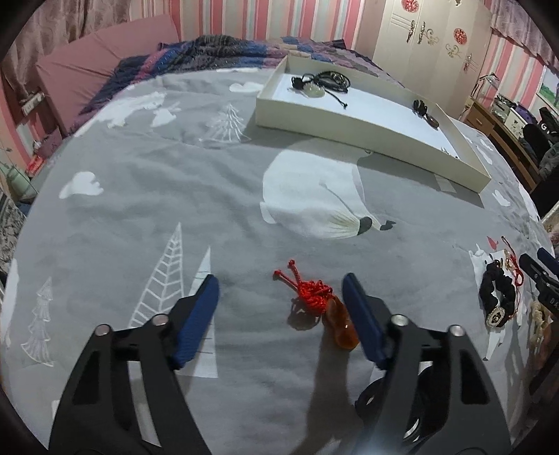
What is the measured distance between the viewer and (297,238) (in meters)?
0.147

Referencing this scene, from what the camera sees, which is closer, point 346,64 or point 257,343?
point 257,343

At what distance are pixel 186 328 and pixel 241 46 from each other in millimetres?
1688

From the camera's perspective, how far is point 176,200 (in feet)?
0.506

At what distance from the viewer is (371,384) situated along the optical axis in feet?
0.305

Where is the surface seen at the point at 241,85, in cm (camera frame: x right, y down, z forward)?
(-5.8, -21.3, 28.2)

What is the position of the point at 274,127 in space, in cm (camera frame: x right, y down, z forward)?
(-0.5, -10.2, 21.7)

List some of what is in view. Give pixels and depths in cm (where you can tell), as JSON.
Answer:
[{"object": "red knotted cord", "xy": [311, 292]}, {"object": "grey blanket", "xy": [140, 210], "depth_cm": 14.5}]

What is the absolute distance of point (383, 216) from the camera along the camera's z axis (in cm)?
16.7

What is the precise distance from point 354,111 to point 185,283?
0.303 m

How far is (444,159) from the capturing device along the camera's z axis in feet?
0.634

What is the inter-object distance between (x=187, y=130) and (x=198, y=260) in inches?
6.11

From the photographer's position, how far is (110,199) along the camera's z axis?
147mm

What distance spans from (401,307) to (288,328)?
3.16 inches

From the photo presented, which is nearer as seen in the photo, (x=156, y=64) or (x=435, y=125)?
(x=435, y=125)

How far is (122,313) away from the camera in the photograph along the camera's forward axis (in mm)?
102

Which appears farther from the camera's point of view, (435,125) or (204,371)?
(435,125)

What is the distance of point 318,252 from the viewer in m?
0.143
